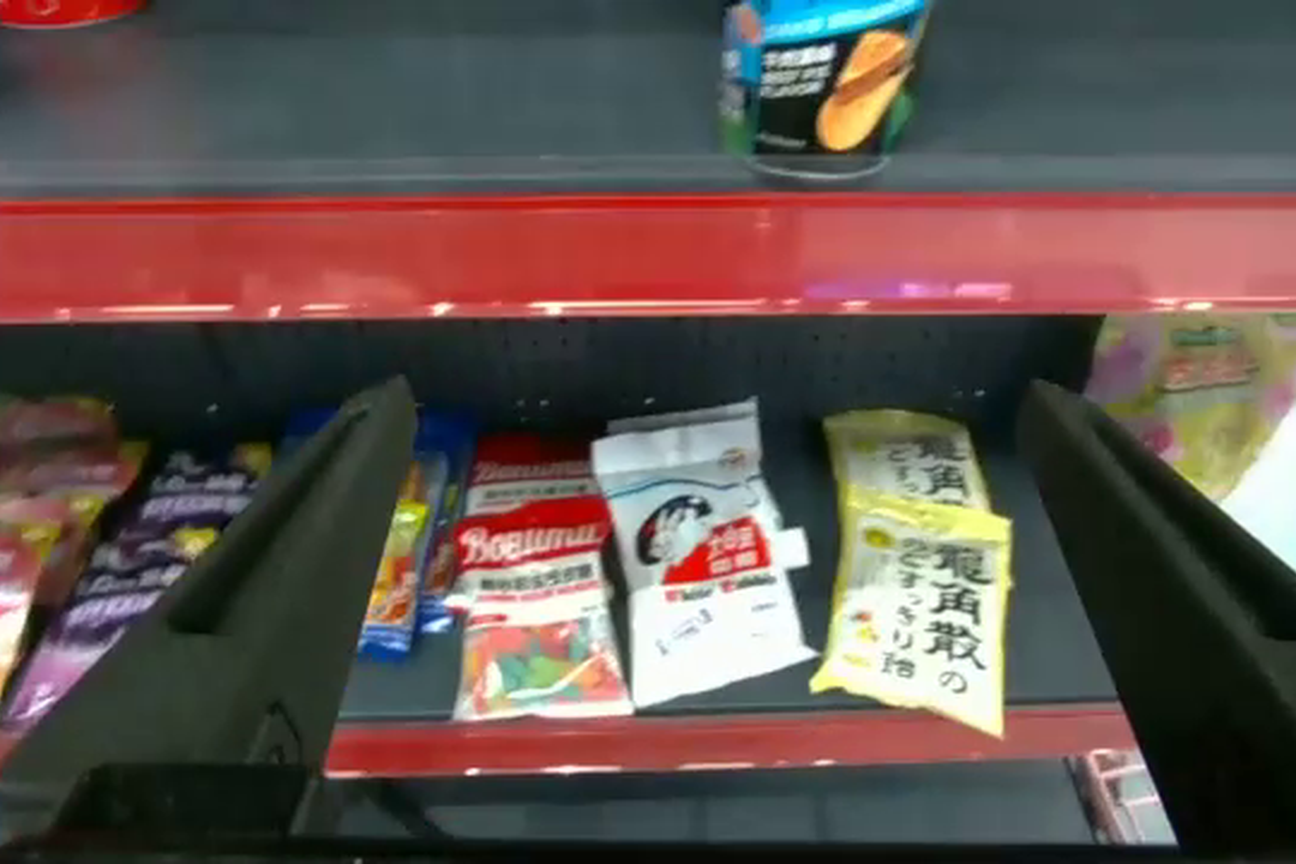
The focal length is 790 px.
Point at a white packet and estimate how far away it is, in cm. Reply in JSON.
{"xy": [706, 550], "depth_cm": 62.1}
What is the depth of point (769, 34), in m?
0.238
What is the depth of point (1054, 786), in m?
0.924
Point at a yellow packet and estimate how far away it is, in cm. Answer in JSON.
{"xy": [925, 577], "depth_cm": 62.7}
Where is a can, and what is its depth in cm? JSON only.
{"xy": [824, 70], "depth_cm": 24.3}
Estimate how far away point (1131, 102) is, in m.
0.307
